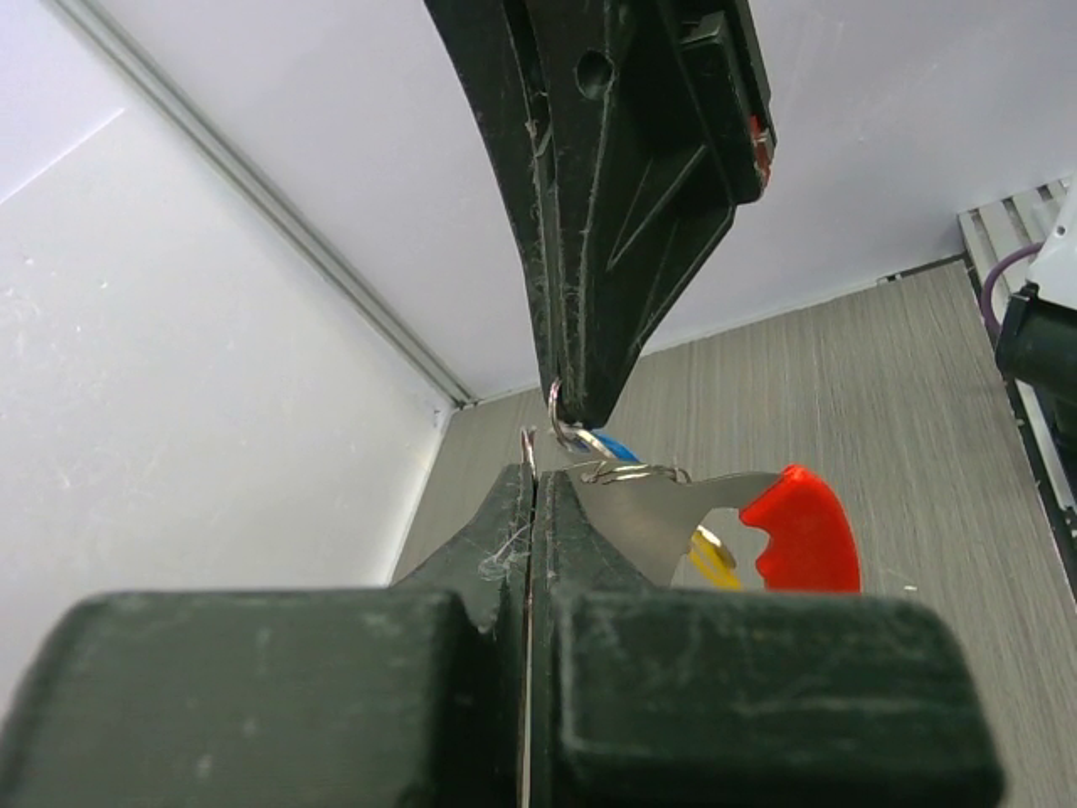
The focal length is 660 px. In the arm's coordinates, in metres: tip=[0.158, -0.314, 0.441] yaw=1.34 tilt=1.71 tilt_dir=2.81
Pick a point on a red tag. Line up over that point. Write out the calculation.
Red tag: at (805, 531)
Where the gripper would land: below the image
Offset right in the image: about 0.045 m
Offset up in the image: about 0.003 m
Image right, in the arm's axes = (cos(yaw), sin(yaw)) = (cos(1.34), sin(1.34)) = (0.229, 0.973)
Image up, in the arm's axes = (-sin(yaw), cos(yaw)) = (-0.973, 0.229)
Move = offset right * image right + offset up * image up = 0.045 * (0.229, 0.973) + 0.003 * (-0.973, 0.229) = (0.007, 0.044) m
Target = tip + move = (0.158, -0.314) + (0.007, 0.044) = (0.165, -0.270) m
Length of the move = sqrt(0.007^2 + 0.044^2) = 0.045 m
Already lined up (within 0.02 m)? 0.045 >= 0.02, so no
